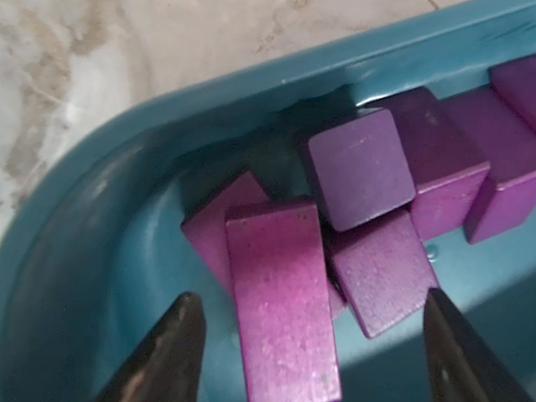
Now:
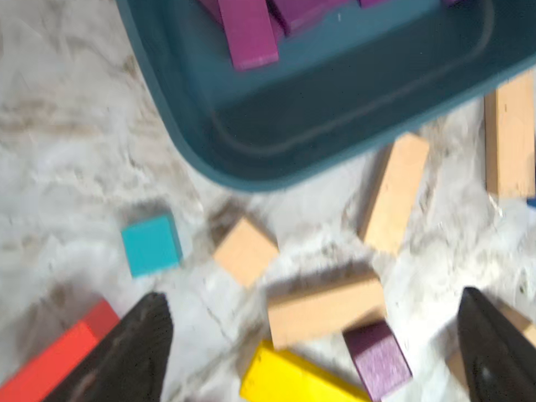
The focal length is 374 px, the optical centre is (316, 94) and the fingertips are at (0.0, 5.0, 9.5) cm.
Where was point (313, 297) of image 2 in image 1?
out of view
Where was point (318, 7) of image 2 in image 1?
[418, 291]
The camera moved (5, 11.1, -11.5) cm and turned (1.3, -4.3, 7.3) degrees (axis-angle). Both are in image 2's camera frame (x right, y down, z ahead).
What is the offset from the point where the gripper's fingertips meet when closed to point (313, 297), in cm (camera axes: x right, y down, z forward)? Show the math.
Match in image 1: out of view, so can't triangulate
Estimated depth ≈ 23.4 cm
Right of the camera ≈ -0.2 cm
Down from the camera ≈ 11.8 cm
From the fingertips = (right, down, depth) - fingertips = (-0.2, 11.8, 23.4) - (0.0, 5.0, 9.5) = (-0.2, 6.8, 13.9) cm
Between the fingers? no
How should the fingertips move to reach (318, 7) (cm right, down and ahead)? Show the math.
Match in image 1: (418, 291)
Lens distortion: small
Corrected for the turn = (418, 291) rotated by (-1.3, 4.3, -7.3) degrees = (476, 290)
Parallax in y = 290 - 7 = 283 px
Pixels from centre = 290 - 94 = 196 px
Depth = (focal length × move down - pixels from centre × move ahead) / parallax = (374 × 11.1 - 196 × (-11.5)) / 283 = (4151.4 - (-2254)) / 283 = 6405.4 / 283 = 22.6 cm
Right of the camera ≈ 0.1 cm
Down from the camera ≈ -4.9 cm
From the fingertips = (right, down, depth) - fingertips = (0.1, -4.9, 22.6) - (0.0, 5.0, 9.5) = (0.1, -9.9, 13.1) cm
Between the fingers? no
